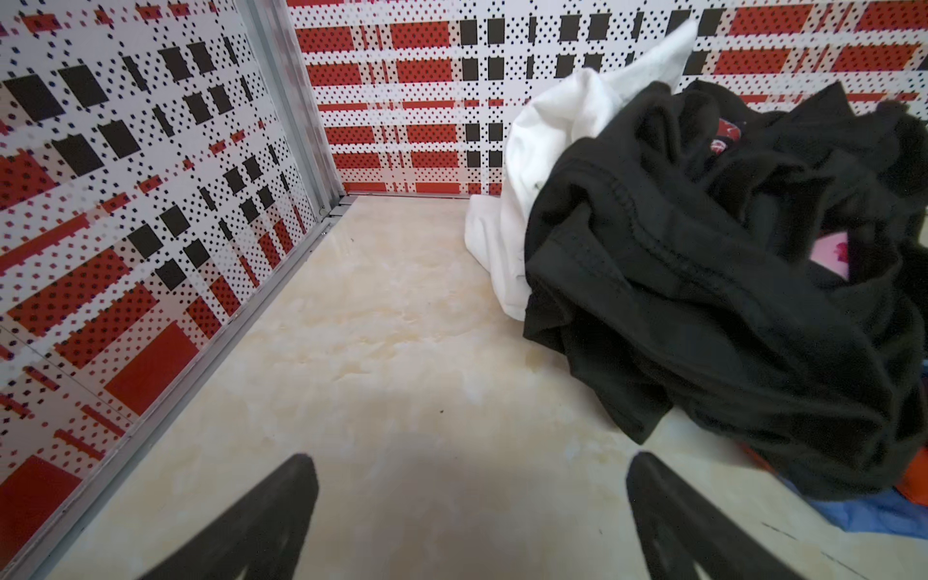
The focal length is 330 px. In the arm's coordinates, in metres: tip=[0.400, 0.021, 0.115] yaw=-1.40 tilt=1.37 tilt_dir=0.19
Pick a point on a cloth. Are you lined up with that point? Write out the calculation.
Cloth: at (688, 307)
Spot straight below the gripper: (479, 577)
Gap right in the image ≈ 0.081 m
Gap up in the image ≈ 0.045 m
Image right, in the arm's axes = (cos(yaw), sin(yaw)) = (cos(-1.40), sin(-1.40)) = (0.170, -0.985)
Image up, in the arm's axes = (-sin(yaw), cos(yaw)) = (0.985, 0.170)
Move = gap right × image right + gap up × image up = 0.081 × (0.170, -0.985) + 0.045 × (0.985, 0.170) = (0.058, -0.072) m
New position = tip + move = (0.400, 0.021) + (0.058, -0.072) = (0.458, -0.051) m
Length of the move = √(0.058² + (-0.072)²) = 0.092 m
Lined up (within 0.02 m)? 0.092 ≥ 0.02, so no
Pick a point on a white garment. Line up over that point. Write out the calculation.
White garment: at (572, 111)
Spot straight below the gripper: (479, 577)
Gap right in the image ≈ 0.065 m
Gap up in the image ≈ 0.163 m
Image right, in the arm's axes = (cos(yaw), sin(yaw)) = (cos(-1.40), sin(-1.40)) = (0.170, -0.985)
Image up, in the arm's axes = (-sin(yaw), cos(yaw)) = (0.985, 0.170)
Move = gap right × image right + gap up × image up = 0.065 × (0.170, -0.985) + 0.163 × (0.985, 0.170) = (0.172, -0.036) m
New position = tip + move = (0.400, 0.021) + (0.172, -0.036) = (0.572, -0.015) m
Length of the move = √(0.172² + (-0.036)²) = 0.176 m
Lined up to begin with (within 0.02 m)? 0.176 ≥ 0.02, so no
